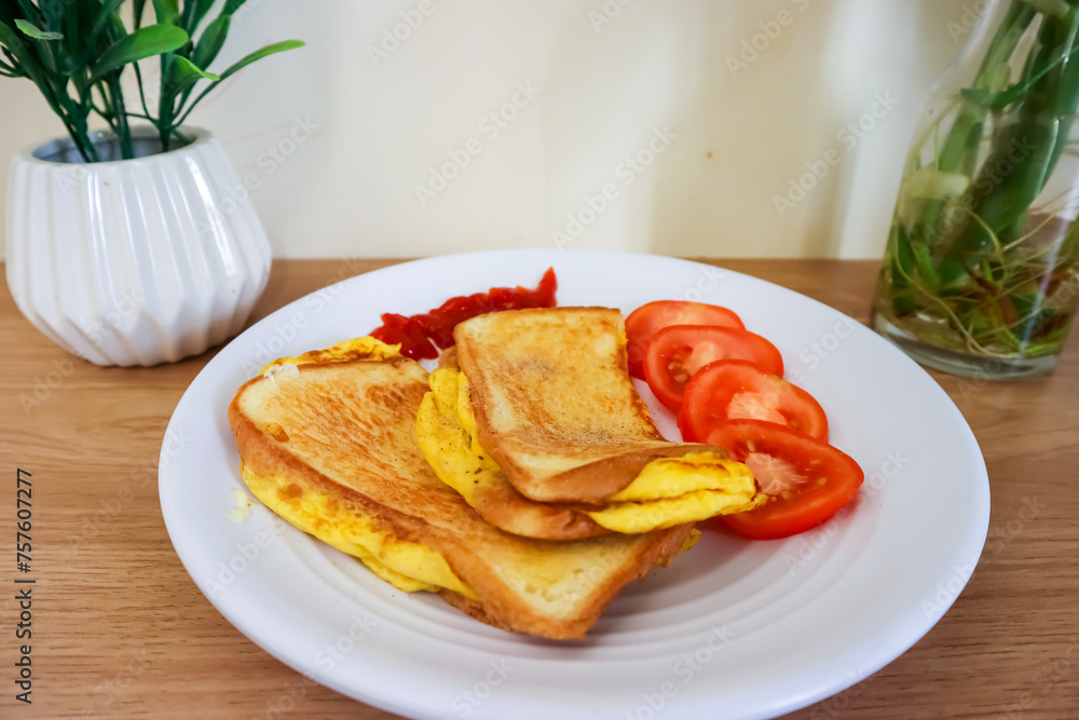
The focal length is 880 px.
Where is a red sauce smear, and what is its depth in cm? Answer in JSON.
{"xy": [455, 313], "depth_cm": 35.8}
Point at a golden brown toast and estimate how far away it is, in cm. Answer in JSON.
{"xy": [407, 500], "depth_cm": 25.0}
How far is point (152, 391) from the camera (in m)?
0.346
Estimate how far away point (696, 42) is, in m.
0.406
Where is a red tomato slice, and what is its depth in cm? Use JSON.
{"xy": [787, 477], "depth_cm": 26.3}
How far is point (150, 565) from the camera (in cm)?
26.2
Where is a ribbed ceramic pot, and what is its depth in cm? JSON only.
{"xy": [134, 248], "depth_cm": 32.1}
